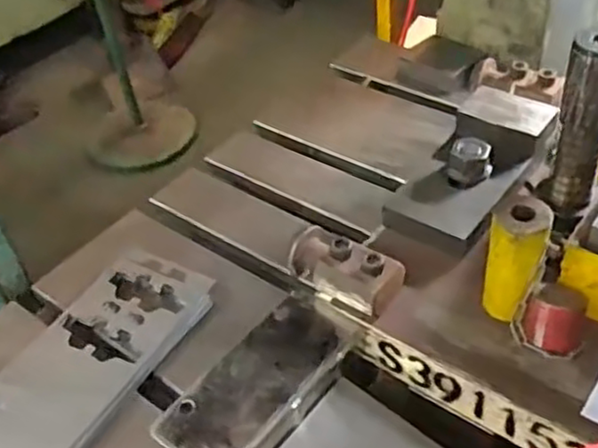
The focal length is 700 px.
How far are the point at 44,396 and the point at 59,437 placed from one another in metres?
0.055

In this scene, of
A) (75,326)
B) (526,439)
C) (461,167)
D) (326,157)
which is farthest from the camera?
(326,157)

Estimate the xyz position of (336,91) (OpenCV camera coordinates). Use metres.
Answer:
(0.056, -0.196, 1.032)

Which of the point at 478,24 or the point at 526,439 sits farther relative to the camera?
the point at 478,24

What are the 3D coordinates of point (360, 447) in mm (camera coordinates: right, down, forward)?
(45, 163, 507)

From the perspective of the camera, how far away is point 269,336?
542mm

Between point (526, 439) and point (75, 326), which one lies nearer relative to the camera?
point (526, 439)

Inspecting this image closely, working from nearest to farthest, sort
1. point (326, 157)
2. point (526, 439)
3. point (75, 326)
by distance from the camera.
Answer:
point (526, 439), point (75, 326), point (326, 157)

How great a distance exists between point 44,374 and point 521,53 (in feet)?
2.500

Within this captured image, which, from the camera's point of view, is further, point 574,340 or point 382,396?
point 382,396

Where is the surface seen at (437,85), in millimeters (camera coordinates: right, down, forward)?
(199, -199, 1004)

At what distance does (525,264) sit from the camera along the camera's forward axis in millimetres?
489

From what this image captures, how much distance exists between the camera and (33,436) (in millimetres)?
634

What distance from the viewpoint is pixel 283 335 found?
1.788 feet

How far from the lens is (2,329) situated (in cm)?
75.9

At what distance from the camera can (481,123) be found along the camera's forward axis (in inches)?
26.08

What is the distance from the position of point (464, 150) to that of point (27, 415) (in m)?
0.470

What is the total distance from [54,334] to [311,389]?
331mm

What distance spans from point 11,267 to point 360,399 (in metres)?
0.757

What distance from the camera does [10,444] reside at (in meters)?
0.629

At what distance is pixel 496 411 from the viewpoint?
0.498 metres

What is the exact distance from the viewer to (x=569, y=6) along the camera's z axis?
1040 millimetres

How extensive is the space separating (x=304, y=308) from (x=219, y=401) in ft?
0.336
